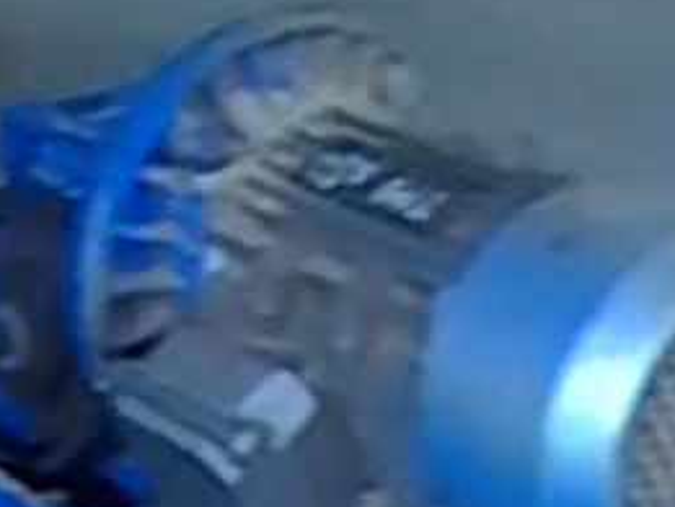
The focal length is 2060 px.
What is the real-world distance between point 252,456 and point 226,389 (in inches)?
1.49

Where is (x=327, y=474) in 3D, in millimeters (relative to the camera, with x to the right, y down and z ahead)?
(-4, 85, 796)

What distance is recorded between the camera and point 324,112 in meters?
0.84

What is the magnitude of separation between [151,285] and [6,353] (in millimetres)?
149

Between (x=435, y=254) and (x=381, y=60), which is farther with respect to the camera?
(x=381, y=60)

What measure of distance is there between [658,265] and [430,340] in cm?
10.0

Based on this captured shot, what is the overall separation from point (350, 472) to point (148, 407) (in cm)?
8.2

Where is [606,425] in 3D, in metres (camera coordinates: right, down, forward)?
(0.089, 0.057, 0.680)

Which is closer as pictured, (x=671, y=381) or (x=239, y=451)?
(x=671, y=381)

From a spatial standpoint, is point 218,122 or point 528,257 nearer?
point 528,257

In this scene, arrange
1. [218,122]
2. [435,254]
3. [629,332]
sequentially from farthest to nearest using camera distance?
[218,122] → [435,254] → [629,332]

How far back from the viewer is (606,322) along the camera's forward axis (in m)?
0.68

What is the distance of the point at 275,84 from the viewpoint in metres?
0.89

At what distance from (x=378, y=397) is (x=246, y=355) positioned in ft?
0.19

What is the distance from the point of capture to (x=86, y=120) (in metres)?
0.97

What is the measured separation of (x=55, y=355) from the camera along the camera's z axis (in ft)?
3.18

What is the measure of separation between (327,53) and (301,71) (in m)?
0.01

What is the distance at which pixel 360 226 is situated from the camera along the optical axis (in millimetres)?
781

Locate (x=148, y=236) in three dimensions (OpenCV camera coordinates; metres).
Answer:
(-0.078, -0.007, 0.851)

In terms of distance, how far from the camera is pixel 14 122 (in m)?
1.00

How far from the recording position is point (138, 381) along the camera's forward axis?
2.732 feet

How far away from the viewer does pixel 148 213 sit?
86.5cm

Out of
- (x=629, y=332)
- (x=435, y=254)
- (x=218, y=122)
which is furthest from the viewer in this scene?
(x=218, y=122)
